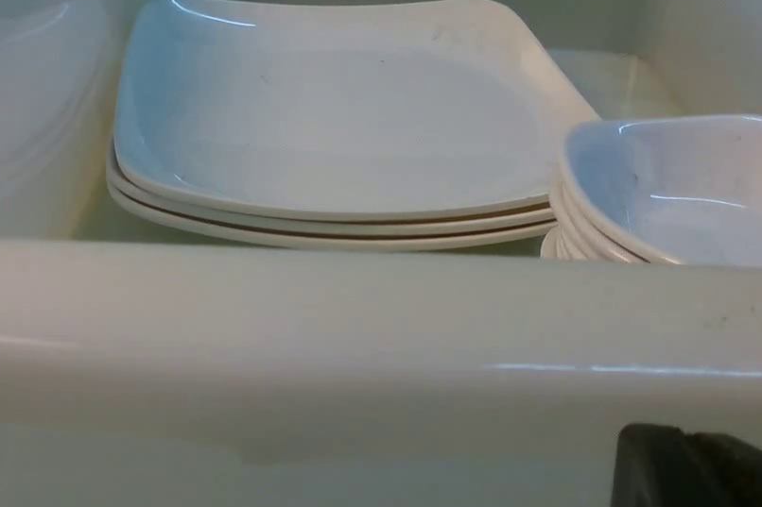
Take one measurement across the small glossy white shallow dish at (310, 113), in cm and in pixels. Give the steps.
Actual size ~ 23.3 cm
Edge pixels: (117, 108), (594, 112)
Size in pixels = sqrt((594 - 117)**2 + (112 - 108)**2) = 477 px
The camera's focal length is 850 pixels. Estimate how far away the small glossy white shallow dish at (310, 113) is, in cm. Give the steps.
Depth = focal length * actual size / size in pixels = 850 * 23.3 / 477 = 41.5 cm
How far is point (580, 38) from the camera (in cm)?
58.0
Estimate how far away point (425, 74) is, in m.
0.486
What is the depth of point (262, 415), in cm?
12.8
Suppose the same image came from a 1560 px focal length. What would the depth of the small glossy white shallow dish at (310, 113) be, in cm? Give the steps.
Depth = focal length * actual size / size in pixels = 1560 * 23.3 / 477 = 76.2 cm
